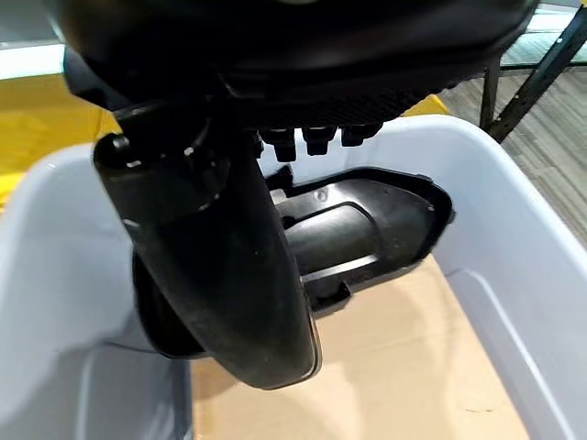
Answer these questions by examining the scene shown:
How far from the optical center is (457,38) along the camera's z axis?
0.043 meters

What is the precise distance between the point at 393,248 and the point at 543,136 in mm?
1174

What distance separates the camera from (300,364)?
10.7cm

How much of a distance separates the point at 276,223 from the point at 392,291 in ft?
0.717

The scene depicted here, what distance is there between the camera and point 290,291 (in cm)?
8.4

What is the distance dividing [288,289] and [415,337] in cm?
20.3

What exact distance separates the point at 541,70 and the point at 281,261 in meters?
0.660

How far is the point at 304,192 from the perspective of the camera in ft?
0.891

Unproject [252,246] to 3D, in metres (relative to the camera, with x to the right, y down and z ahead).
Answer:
(-0.010, 0.005, 0.067)

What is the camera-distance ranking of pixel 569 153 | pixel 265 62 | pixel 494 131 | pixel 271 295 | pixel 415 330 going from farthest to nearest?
1. pixel 569 153
2. pixel 494 131
3. pixel 415 330
4. pixel 271 295
5. pixel 265 62

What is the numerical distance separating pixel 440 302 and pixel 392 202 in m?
0.105

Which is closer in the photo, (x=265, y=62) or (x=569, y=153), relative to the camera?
(x=265, y=62)

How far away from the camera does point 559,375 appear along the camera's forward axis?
182 mm

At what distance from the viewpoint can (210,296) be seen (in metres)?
0.069

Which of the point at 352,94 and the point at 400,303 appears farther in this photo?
the point at 400,303

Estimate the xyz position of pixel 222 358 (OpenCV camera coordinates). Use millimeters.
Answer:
(-23, 44, 91)

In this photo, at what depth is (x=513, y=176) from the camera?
0.214m

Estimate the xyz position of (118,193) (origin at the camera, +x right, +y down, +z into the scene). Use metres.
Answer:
(-0.033, -0.006, 0.052)

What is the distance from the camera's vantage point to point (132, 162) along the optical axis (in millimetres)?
52

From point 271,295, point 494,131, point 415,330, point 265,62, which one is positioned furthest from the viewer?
point 494,131

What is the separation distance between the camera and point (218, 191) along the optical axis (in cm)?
5.5

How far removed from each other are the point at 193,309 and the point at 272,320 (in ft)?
0.077

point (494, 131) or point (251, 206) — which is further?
point (494, 131)
